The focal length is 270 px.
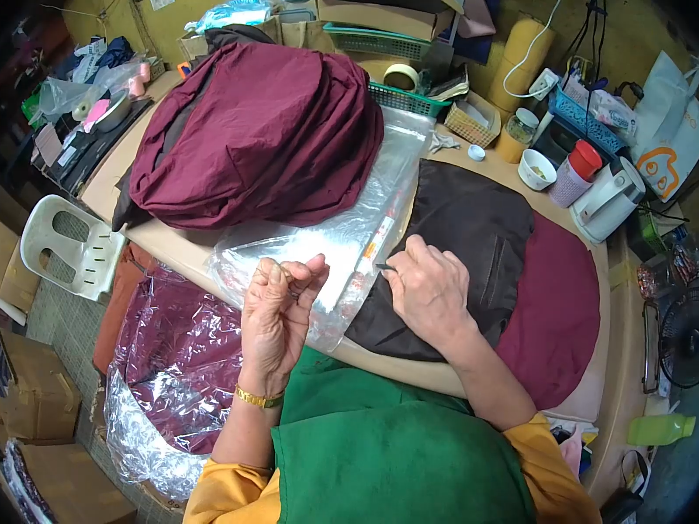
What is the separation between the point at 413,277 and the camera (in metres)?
0.260

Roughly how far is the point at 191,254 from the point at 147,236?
0.499 ft

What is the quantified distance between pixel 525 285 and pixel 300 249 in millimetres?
403

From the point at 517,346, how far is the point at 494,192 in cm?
28.9

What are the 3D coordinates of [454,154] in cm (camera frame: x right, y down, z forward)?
(23.8, -24.4, 54.2)

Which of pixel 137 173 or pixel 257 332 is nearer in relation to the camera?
pixel 257 332

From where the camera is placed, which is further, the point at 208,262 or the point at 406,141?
the point at 406,141

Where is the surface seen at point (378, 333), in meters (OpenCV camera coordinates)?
(0.039, 0.095, 0.351)

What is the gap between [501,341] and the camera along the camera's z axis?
36.1cm

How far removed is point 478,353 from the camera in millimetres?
262

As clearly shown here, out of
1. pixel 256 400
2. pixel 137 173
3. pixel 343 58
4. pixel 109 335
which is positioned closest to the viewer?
pixel 256 400

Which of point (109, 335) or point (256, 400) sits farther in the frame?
point (109, 335)

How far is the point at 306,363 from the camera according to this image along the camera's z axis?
441 millimetres

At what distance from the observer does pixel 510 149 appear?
1.731 feet

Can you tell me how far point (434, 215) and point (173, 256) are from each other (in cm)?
47.7

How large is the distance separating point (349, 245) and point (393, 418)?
27.5 centimetres

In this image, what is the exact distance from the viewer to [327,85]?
39.7 cm

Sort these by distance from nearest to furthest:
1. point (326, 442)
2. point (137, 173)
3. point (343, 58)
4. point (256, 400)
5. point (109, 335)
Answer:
point (326, 442) → point (256, 400) → point (137, 173) → point (343, 58) → point (109, 335)

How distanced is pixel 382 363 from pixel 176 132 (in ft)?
1.680

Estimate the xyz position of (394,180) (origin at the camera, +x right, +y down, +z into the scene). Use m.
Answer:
(0.086, -0.155, 0.491)

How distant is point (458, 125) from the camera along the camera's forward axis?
1.765 feet

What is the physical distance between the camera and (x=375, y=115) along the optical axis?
51.6cm

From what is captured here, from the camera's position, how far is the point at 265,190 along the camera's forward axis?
0.349 metres
